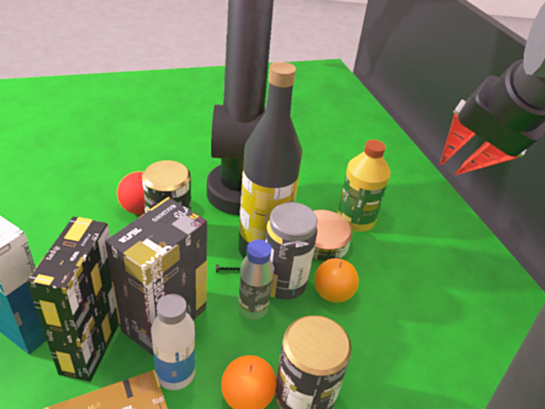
Operator: Estimate the camera's range to the bottle at (270, 159). (Unit: cm)
Robot: approx. 64.9 cm
Operator: Camera-to-spot at (173, 237) range in cm?
Robot: approx. 57.1 cm
Operator: Length of the straight line joining the bottle at (270, 159) and the spot at (182, 267) in cm?
Robot: approx. 17.1 cm
Operator: What's the range from the camera to the box at (157, 267) in cm?
Robot: approx. 55.5 cm
Operator: The spot at (113, 296) nearer to the lens than the can at (331, 236)? True or false?
Robot: true
Operator: How do the spot at (485, 157) and the spot at (394, 127) compare, which is closer to the camera?
Robot: the spot at (485, 157)
Operator: How much distance separates the camera from the spot at (307, 378) in cm?
Robot: approx. 53.5 cm
Operator: 40 cm: is the spot at (182, 267) farther than that from the camera? True or false?
Robot: true
